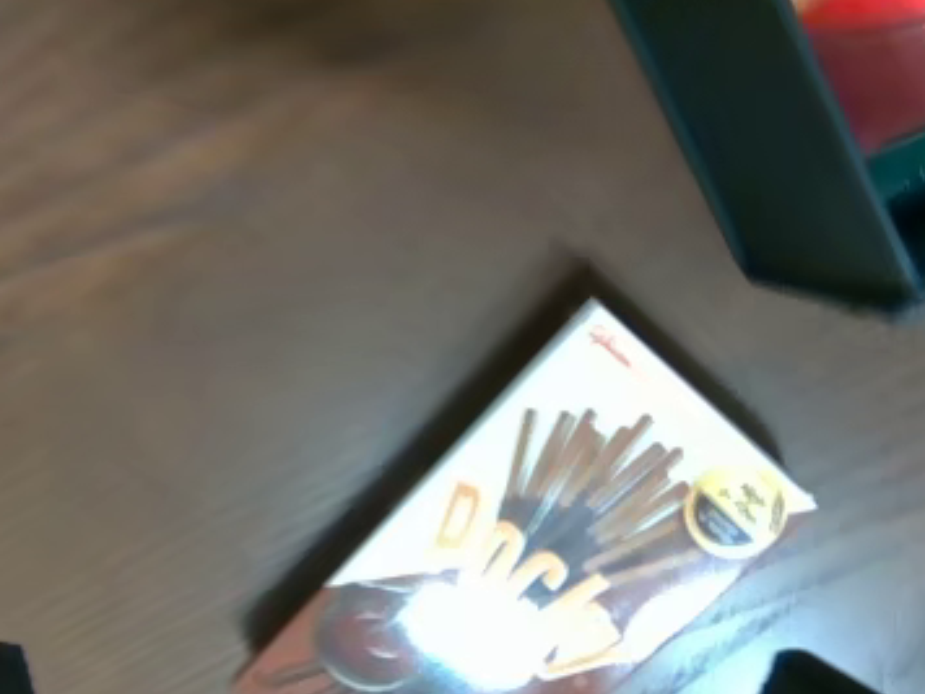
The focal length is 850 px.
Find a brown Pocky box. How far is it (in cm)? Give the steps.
Location: (598, 508)
Endpoints: (413, 491), (618, 683)
Apparent size = sqrt((618 - 413)^2 + (683 - 491)^2) = 281 px
True size ≈ 7.6 cm
Depth = focal length * true size / apparent size = 850 * 7.6 / 281 = 23.0 cm
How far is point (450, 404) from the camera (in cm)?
23.8
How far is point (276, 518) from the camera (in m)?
0.25
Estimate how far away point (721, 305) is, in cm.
22.5
